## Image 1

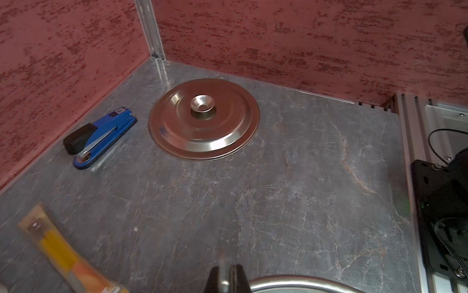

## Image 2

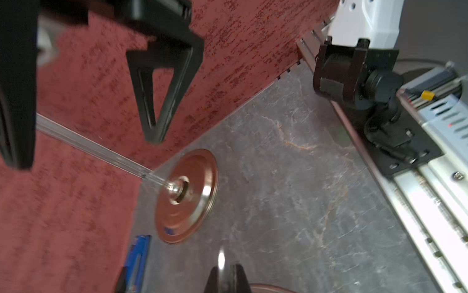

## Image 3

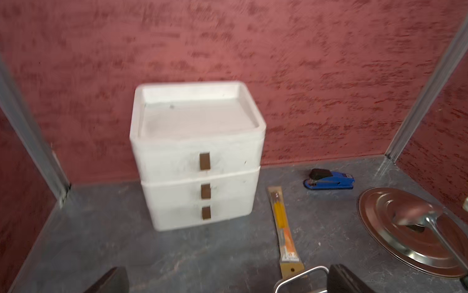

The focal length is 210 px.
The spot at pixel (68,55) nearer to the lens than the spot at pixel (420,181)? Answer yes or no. yes
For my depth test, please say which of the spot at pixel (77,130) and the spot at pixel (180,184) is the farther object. the spot at pixel (77,130)
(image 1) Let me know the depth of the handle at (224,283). 81 mm
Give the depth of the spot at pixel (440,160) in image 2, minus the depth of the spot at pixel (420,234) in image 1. -63 mm
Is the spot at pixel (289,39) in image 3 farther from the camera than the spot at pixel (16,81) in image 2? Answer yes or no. yes
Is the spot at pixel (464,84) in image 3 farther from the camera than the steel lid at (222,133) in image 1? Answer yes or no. yes
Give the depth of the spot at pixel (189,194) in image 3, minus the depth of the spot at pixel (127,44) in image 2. -73 mm
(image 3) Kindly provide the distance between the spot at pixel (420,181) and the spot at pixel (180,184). 870 mm
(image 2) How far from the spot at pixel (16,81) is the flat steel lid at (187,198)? 507 mm
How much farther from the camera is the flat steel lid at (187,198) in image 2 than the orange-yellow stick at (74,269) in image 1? 267 mm
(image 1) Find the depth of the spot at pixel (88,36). 508 mm
